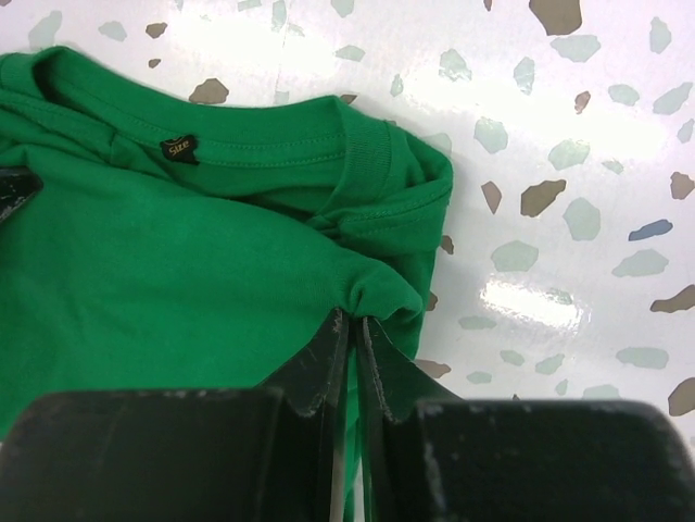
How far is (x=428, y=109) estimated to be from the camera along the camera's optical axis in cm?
17.7

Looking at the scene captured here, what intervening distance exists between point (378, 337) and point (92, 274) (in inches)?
5.97

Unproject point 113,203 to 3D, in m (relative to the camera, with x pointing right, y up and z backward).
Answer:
(-0.106, 0.028, -0.185)

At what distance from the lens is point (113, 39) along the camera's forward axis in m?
0.194

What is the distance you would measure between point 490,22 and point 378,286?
0.112m

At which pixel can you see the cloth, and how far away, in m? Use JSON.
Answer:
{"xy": [380, 295], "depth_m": 0.143}

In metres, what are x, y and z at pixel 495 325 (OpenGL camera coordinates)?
(0.065, -0.027, -0.198)

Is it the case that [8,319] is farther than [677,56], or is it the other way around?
[8,319]

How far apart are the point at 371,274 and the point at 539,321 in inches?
3.68

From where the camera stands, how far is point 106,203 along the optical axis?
18.7 centimetres

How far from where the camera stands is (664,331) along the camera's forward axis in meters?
0.184

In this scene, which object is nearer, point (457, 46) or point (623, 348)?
point (457, 46)

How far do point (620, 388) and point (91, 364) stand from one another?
10.10 inches

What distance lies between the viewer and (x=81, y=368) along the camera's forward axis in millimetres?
215

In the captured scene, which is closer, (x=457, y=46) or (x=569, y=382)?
(x=457, y=46)

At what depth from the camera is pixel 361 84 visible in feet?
0.587

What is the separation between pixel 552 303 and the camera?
0.191m

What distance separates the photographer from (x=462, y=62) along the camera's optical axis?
169 millimetres
